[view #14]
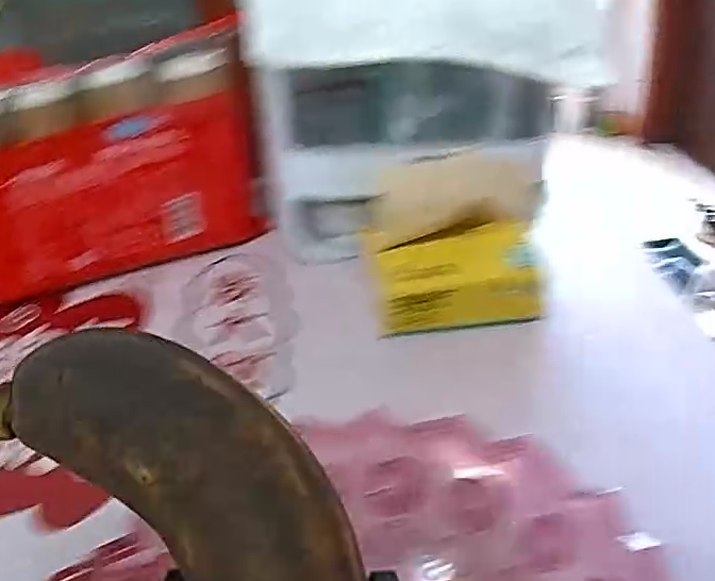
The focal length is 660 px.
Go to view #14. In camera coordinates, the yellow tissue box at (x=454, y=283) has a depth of 48.9 centimeters.
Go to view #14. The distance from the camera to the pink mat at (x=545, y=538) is 29.9 centimeters.
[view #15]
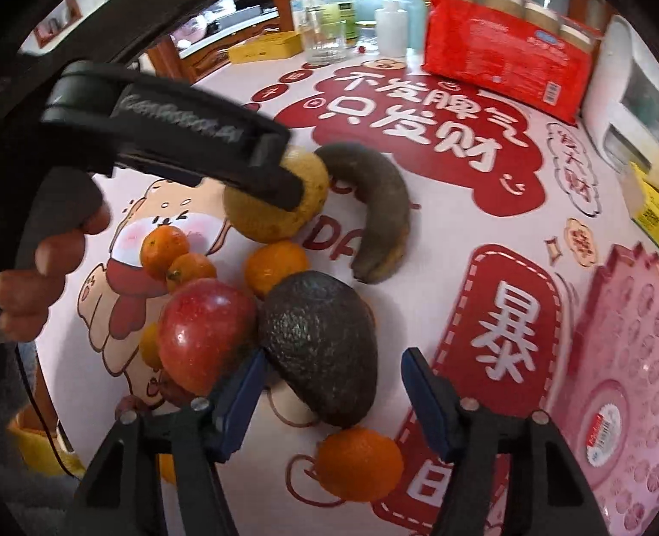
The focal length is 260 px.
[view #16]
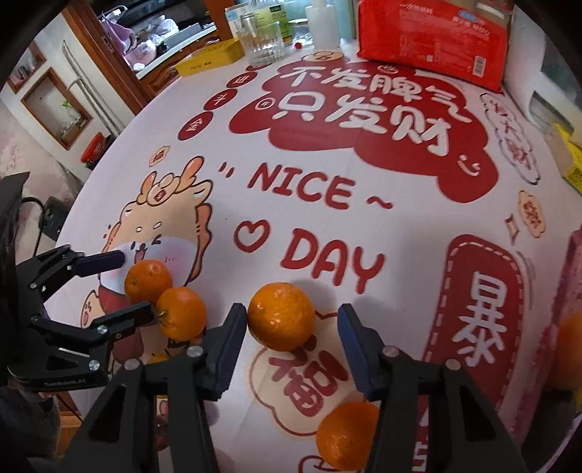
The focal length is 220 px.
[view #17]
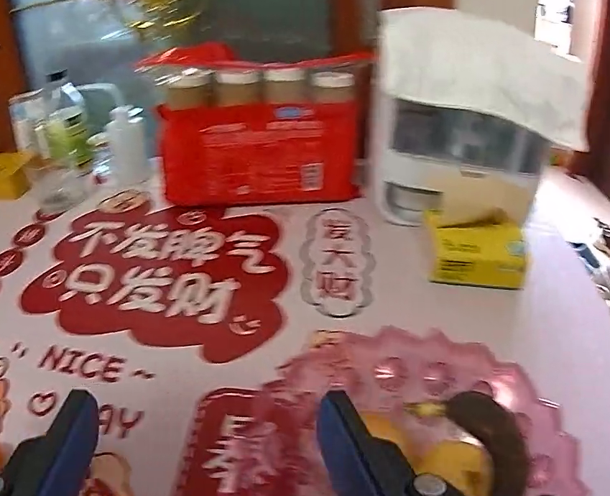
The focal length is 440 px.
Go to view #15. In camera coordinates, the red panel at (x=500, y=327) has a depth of 14.6 centimeters.
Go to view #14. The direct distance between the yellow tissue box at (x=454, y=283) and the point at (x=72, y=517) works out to 31.7 centimeters.
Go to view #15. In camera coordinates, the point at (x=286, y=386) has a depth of 14.8 centimeters.
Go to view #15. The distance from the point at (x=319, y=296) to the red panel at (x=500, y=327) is 12.6 centimeters.
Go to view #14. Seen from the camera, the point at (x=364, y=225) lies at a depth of 57.8 centimeters.
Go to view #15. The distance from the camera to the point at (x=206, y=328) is 11.2 centimeters.
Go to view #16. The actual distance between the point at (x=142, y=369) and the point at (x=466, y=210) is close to 23.3 centimeters.
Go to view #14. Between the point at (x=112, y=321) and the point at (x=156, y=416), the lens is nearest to the point at (x=156, y=416).
